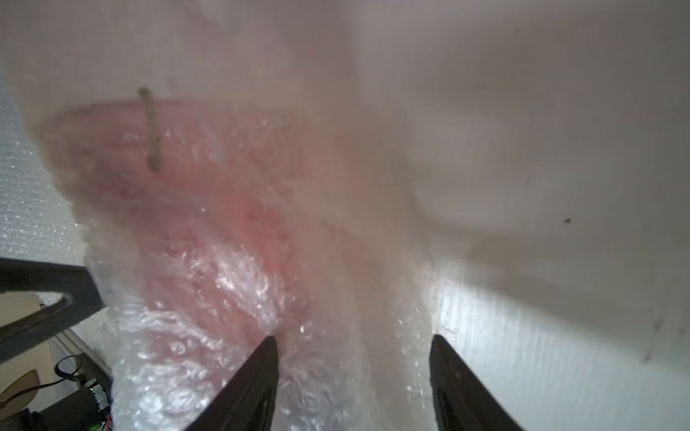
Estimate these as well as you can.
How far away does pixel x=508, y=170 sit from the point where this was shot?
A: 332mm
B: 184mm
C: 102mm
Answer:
C
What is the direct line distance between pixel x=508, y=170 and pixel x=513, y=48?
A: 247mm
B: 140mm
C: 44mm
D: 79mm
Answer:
C
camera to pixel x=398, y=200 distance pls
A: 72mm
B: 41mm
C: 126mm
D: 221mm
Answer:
C
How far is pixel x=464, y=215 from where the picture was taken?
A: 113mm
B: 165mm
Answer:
A
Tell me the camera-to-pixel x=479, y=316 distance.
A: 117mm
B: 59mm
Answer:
A
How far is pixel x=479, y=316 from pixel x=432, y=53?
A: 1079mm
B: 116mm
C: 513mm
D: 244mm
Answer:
B
